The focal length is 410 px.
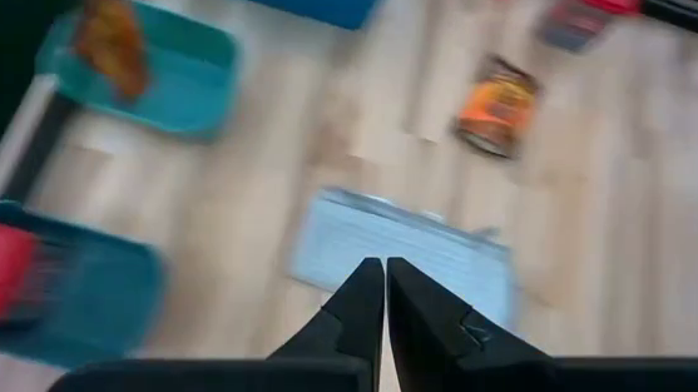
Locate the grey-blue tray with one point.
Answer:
(82, 312)

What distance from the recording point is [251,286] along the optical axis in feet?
1.257

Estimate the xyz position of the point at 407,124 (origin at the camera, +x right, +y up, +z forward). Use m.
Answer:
(0.066, 0.080, 0.455)

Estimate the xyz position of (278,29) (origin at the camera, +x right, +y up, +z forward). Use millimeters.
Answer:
(-79, 188, 459)

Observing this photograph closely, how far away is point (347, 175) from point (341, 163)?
0.015m

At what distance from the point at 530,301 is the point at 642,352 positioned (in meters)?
0.138

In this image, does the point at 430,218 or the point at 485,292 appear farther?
the point at 430,218

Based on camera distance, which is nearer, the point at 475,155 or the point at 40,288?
the point at 40,288

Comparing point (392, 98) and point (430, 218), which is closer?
point (430, 218)

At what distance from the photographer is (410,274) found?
0.304 feet

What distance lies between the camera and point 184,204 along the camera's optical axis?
0.392 m

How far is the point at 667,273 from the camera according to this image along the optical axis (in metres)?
0.463

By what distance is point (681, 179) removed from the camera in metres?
0.502

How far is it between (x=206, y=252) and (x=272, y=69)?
208mm

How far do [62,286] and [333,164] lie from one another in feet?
0.886

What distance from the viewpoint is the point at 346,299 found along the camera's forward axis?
78 mm

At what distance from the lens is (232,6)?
456mm

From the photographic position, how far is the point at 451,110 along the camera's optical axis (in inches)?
18.51
